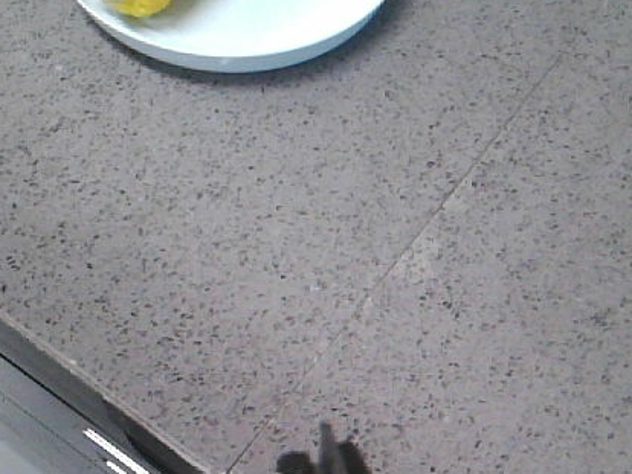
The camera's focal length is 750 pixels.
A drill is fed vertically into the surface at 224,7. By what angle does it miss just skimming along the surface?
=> 88°
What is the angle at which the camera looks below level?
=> 57°
